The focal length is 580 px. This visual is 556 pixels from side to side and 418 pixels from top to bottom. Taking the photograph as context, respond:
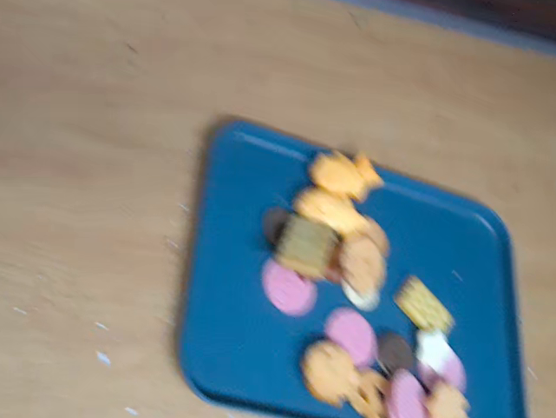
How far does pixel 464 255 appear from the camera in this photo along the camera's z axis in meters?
0.577

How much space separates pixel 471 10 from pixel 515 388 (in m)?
0.393

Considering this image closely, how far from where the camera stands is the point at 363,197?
54.7cm

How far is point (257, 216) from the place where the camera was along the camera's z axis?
489 millimetres

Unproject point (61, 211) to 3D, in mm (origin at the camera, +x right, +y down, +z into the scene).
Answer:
(-162, 2, 417)

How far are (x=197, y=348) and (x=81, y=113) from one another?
0.196 m

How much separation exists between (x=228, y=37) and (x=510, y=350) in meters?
0.371

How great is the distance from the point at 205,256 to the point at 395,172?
0.220 meters

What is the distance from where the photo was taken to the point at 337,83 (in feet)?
1.934

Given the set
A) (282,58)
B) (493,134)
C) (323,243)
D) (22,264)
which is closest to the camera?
(22,264)

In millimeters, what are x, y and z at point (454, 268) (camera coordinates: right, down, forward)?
(159, 52, 564)

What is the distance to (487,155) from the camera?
64.6 cm

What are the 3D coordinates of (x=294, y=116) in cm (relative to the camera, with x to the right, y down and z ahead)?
(1.3, -8.1, 55.0)

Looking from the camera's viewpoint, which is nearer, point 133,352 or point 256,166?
point 133,352

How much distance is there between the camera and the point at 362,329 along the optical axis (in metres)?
0.489

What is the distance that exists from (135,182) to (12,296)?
125 millimetres

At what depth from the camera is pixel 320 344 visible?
452 millimetres

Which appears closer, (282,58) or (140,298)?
(140,298)

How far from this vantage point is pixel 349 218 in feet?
1.670

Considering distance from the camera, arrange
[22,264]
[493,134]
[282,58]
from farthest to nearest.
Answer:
[493,134] > [282,58] > [22,264]

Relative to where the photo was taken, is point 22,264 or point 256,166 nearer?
point 22,264

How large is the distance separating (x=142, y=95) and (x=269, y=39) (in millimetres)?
151

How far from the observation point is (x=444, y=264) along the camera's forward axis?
562 millimetres
